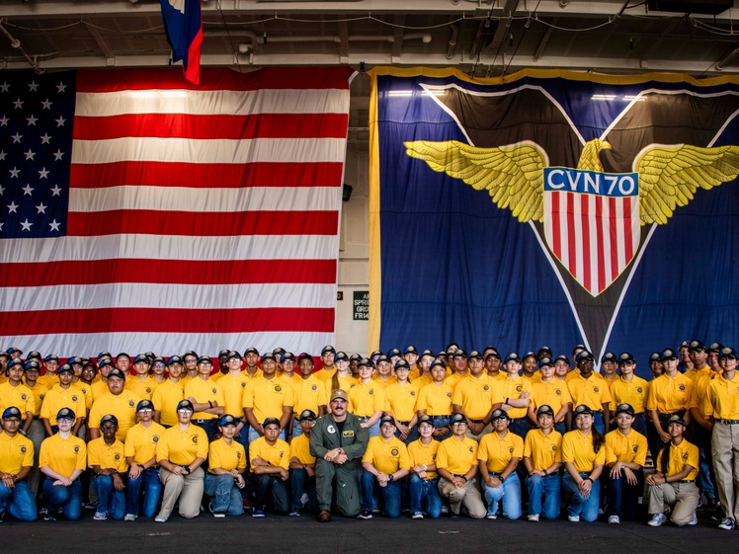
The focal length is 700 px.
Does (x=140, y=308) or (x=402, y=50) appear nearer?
(x=140, y=308)

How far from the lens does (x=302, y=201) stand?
1086cm

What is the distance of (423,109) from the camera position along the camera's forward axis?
438 inches

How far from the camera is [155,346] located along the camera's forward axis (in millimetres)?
10412

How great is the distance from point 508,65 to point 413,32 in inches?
71.0

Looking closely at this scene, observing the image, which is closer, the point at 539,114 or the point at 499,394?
the point at 499,394

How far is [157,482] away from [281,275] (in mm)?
4135

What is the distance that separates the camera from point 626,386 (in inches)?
321

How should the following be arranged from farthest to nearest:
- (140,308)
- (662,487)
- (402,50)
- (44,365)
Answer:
(402,50), (140,308), (44,365), (662,487)

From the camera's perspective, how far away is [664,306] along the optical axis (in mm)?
10806

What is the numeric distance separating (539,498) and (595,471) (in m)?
0.62

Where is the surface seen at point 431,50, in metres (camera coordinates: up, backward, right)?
(4.00, -12.44, 1.09)

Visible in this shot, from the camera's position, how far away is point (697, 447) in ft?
24.4

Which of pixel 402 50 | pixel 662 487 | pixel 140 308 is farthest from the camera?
pixel 402 50

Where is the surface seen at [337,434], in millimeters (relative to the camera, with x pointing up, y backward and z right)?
(-1637, -7316, -336)

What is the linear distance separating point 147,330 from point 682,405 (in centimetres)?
729

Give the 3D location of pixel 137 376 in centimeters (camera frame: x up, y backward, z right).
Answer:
(-118, -825, -273)

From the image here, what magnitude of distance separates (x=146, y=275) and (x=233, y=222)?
1.54m

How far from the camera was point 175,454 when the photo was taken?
728 cm

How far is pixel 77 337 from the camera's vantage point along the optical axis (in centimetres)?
1053

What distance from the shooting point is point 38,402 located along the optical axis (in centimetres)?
813

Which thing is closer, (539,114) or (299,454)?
(299,454)

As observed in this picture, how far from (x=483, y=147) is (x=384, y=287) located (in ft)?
9.11
